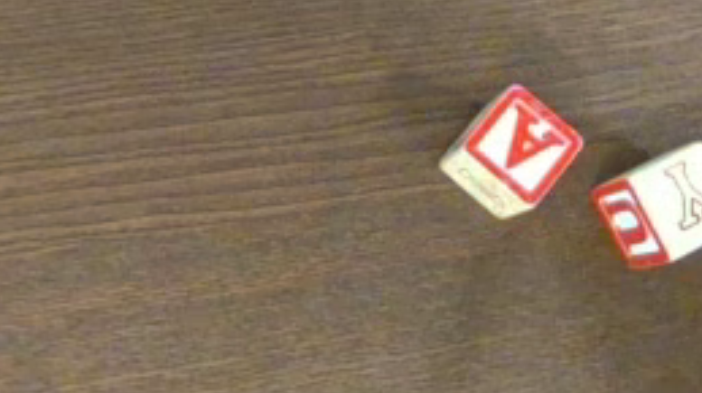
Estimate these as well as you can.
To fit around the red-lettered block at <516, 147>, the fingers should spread 3.3 centimeters.
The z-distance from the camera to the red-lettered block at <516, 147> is 28.0 centimeters.
